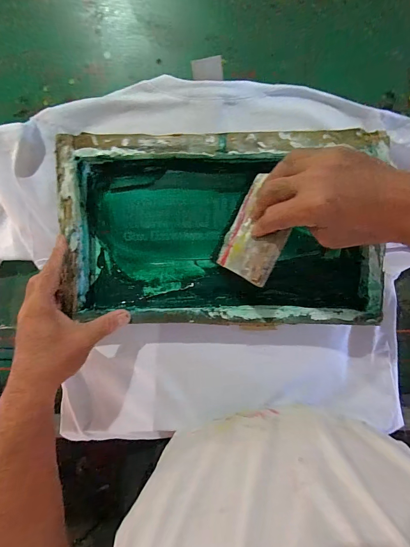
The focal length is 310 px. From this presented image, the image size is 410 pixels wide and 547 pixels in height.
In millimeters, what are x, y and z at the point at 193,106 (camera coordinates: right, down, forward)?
(-15, -222, 411)

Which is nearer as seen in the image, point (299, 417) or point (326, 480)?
point (326, 480)

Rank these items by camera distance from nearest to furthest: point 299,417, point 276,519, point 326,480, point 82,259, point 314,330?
point 276,519 → point 326,480 → point 299,417 → point 82,259 → point 314,330

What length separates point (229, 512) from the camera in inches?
10.10

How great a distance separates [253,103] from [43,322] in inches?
14.84

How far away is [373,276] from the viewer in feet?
1.27

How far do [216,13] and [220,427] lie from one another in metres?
0.54

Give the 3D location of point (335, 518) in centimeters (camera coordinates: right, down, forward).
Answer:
(9.6, 18.1, 22.8)

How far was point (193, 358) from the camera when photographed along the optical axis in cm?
45.4

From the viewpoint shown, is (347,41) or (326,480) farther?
(347,41)

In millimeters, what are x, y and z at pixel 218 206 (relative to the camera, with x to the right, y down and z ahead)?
(18, -92, 425)

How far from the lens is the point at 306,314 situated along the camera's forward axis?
1.293 ft

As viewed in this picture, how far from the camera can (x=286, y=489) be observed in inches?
10.37

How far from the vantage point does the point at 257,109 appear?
0.41 meters

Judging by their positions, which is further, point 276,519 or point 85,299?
point 85,299

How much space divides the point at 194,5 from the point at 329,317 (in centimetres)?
45.3

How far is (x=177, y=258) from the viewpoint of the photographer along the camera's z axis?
43.5 cm

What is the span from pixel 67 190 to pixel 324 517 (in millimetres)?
415

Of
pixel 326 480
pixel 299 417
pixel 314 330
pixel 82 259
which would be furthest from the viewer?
pixel 314 330

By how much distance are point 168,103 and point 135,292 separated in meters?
0.26

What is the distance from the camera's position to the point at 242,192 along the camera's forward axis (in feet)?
1.36

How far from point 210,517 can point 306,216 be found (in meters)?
0.27

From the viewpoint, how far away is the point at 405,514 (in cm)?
22.3
